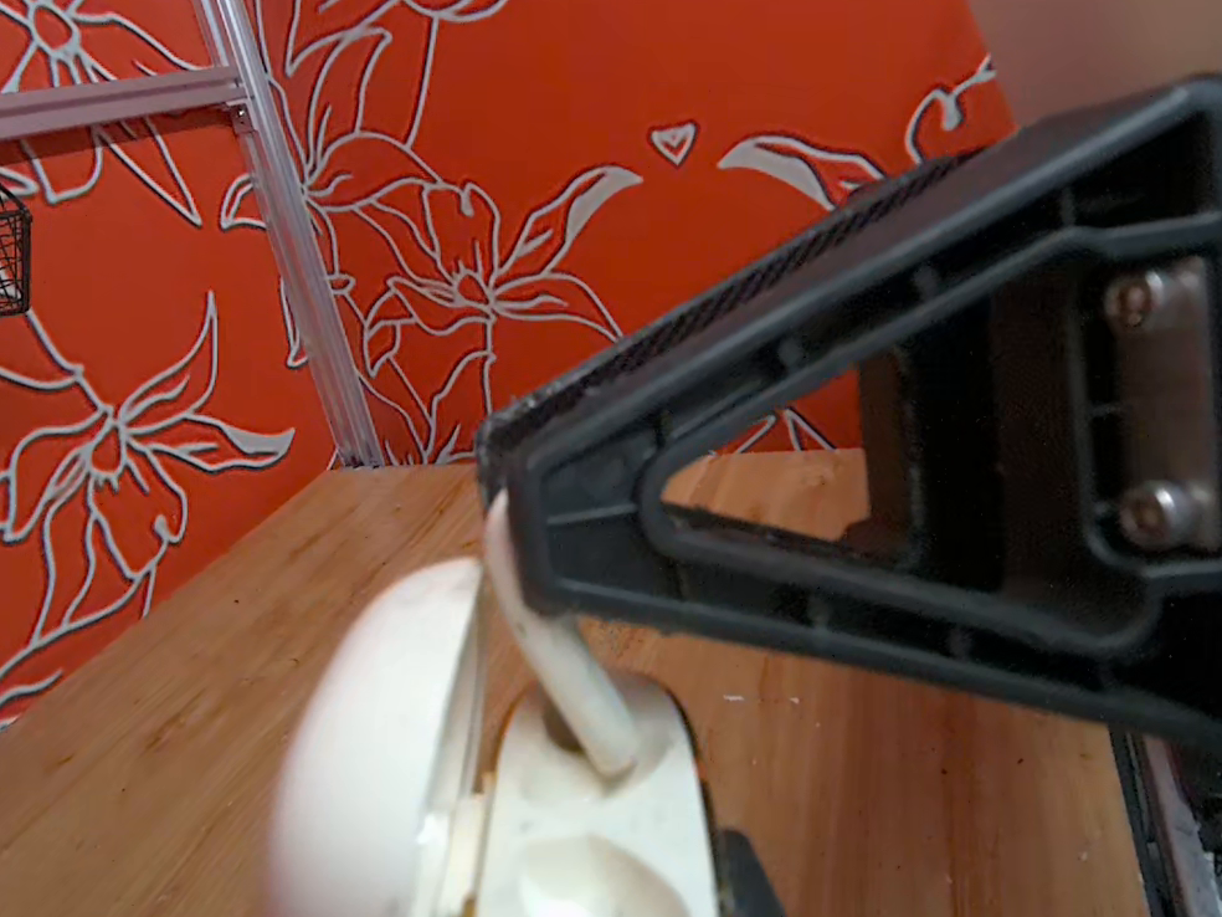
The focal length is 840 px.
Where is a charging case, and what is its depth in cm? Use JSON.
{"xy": [539, 856], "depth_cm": 7.1}
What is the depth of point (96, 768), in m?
0.538
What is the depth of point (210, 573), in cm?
75.5
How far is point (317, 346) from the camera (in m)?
0.960
